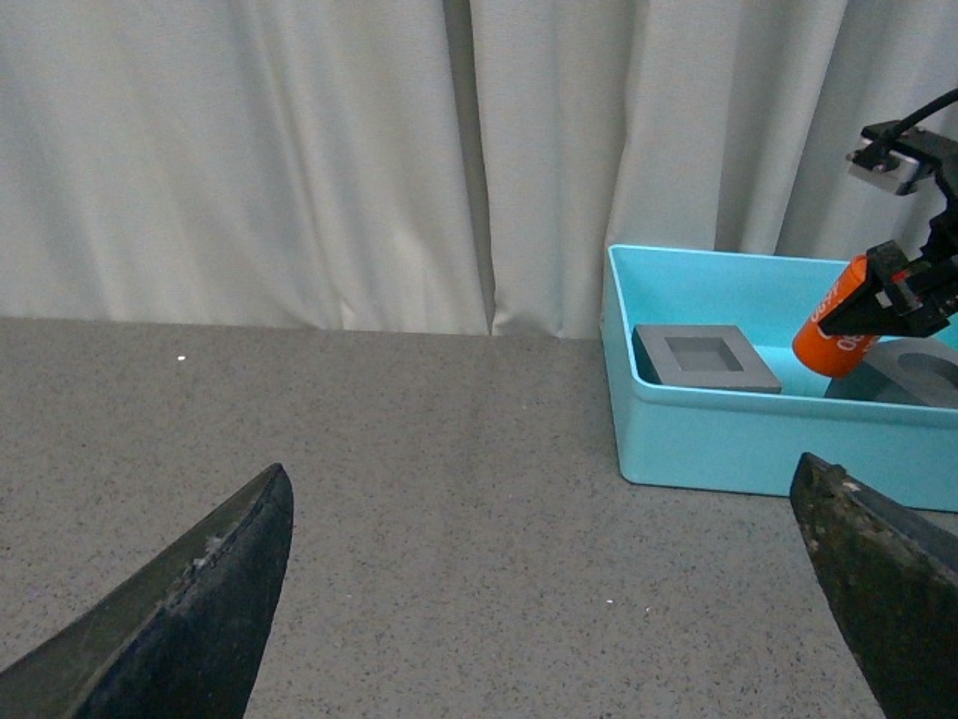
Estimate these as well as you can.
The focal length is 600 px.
**Question:** Looking down the gripper's axis, how far ahead of the tips is the box at x=693, y=438? Measure in mm. A rough figure will do.
**Answer:** 270 mm

**Question:** Fingertips: closer than 1000 mm to the square-recess cube at x=680, y=355? Return a boolean.
**Answer:** true

**Question:** You're trying to reach the box at x=693, y=438. Move left or right?
**Answer:** right

